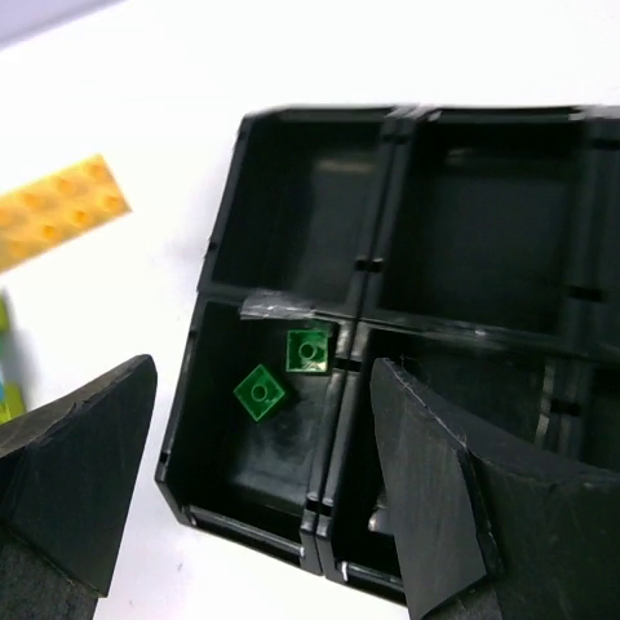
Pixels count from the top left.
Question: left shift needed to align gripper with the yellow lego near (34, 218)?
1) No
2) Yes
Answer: 2

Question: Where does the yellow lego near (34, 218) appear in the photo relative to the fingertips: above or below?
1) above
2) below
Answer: 1

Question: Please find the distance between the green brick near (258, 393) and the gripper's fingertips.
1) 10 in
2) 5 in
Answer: 1

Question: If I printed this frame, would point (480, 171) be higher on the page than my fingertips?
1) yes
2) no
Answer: 1

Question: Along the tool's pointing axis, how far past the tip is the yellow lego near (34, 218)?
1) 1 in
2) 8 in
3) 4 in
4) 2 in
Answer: 3

